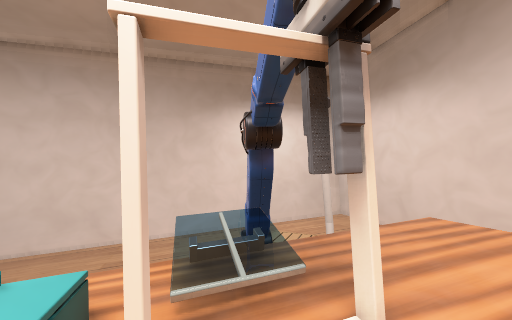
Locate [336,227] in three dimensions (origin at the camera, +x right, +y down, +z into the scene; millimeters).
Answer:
(1220, 1023, 3241)

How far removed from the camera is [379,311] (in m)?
0.201

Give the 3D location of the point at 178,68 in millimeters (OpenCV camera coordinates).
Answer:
(-1206, -1424, 3327)

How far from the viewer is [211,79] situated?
11.411 ft

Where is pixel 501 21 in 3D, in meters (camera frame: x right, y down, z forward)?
(2.265, -1.278, 1.972)

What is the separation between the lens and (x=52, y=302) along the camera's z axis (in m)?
0.188

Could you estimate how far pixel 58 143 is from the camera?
280.7cm

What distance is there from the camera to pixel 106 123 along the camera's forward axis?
2987 millimetres

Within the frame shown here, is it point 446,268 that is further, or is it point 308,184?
point 308,184

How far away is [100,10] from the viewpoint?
7.434ft

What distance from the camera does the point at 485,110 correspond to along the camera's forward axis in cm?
209.7

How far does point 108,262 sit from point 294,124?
10.865ft

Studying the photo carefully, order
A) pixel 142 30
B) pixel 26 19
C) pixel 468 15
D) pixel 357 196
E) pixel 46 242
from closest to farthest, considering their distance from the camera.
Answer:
pixel 142 30 < pixel 357 196 < pixel 468 15 < pixel 26 19 < pixel 46 242

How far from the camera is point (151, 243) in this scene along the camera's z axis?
290.8 cm

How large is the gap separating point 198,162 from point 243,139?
279.1cm

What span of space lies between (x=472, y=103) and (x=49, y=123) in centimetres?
494.8

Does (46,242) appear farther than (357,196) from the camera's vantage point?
Yes

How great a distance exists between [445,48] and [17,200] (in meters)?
5.380

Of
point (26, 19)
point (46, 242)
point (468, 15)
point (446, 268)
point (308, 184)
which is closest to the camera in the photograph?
point (446, 268)

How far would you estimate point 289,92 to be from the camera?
391.0cm

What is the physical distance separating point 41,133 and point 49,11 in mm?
1450

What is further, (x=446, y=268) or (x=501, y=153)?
(x=501, y=153)

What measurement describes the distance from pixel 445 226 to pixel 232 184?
308.5 centimetres
